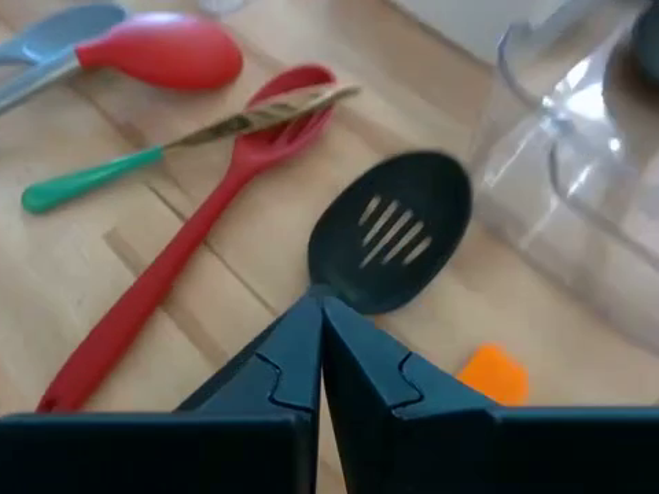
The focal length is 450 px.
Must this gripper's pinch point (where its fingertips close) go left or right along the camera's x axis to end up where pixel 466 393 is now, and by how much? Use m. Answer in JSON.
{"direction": "right", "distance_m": 0.020}

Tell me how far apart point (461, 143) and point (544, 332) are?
12.6cm

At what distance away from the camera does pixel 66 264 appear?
26.1 cm

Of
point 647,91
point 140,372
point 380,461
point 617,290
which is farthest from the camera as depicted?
point 647,91

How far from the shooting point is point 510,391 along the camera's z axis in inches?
9.21

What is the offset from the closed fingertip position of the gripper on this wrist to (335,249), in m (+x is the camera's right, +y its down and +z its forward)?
(0.003, -0.017, 0.149)

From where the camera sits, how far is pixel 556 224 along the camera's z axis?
277mm

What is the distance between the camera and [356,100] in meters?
0.311

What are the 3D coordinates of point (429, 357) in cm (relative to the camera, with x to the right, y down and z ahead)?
(5.2, 5.9, 24.5)

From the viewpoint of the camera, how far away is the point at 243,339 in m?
0.246

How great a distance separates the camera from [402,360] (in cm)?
7.5

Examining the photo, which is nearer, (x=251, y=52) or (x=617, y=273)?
(x=617, y=273)

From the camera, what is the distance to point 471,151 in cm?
29.6

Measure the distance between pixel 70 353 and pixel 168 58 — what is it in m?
0.195

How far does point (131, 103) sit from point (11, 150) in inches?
3.53

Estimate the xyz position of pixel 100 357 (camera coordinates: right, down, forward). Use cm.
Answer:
(-12.2, 5.9, 22.8)

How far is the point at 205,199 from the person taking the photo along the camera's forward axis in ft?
0.877

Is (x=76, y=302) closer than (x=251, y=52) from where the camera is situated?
Yes

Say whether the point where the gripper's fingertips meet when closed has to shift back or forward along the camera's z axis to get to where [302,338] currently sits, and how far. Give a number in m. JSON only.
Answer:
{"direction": "back", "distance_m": 0.028}

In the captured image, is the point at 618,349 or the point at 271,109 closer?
the point at 618,349

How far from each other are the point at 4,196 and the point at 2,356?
108 mm

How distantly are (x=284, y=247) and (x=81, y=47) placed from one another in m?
0.185

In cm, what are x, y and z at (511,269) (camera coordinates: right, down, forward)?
(10.2, 1.3, 26.5)

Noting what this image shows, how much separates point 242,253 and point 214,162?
0.224 feet

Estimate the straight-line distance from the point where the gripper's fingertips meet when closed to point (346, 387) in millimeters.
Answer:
27

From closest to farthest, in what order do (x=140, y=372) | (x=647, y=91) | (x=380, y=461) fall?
(x=380, y=461)
(x=140, y=372)
(x=647, y=91)

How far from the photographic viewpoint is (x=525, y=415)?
0.038 meters
